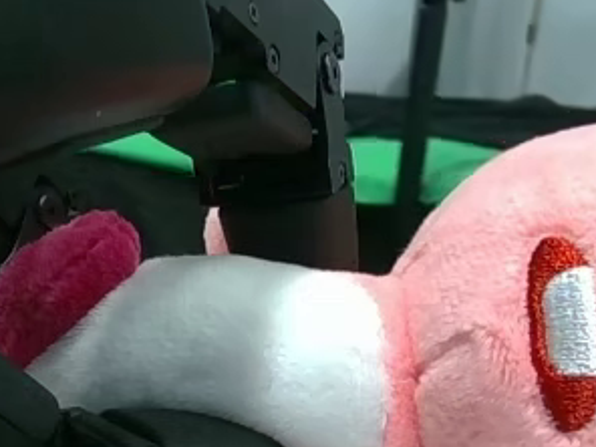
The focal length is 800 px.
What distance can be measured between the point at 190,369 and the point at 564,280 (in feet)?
0.164

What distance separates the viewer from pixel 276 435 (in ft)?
0.357

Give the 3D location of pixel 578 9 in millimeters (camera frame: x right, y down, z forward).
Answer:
(641, -489, 1953)

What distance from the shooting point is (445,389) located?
103mm

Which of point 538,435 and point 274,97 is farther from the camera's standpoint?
point 274,97

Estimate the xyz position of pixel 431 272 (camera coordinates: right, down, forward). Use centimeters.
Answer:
(1.8, 0.7, 11.3)

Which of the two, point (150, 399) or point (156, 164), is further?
point (156, 164)

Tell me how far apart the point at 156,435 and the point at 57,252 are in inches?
1.19

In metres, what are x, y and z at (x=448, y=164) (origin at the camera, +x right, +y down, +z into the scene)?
(0.155, -0.060, 0.864)

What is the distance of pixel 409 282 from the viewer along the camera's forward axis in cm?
11.5

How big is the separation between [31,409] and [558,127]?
1099mm

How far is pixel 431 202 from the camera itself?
0.835 m

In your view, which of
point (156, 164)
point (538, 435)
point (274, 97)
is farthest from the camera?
point (156, 164)

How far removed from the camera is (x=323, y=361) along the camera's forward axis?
0.109m

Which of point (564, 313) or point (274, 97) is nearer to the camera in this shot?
point (564, 313)

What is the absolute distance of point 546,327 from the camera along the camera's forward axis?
10.0 centimetres

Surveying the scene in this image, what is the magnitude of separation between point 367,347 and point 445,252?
1.7 cm

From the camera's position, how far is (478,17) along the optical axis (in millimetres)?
2097

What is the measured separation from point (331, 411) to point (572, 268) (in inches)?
1.40

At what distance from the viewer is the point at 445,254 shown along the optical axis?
0.113 metres

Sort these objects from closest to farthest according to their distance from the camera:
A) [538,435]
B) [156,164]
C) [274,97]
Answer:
1. [538,435]
2. [274,97]
3. [156,164]

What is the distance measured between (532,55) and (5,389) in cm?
207.3

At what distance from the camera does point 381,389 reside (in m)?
0.107
